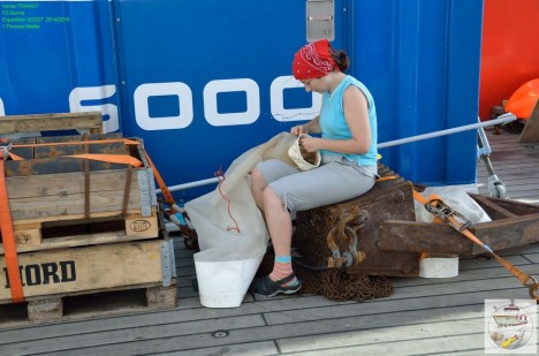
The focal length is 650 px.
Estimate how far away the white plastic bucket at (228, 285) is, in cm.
330.5
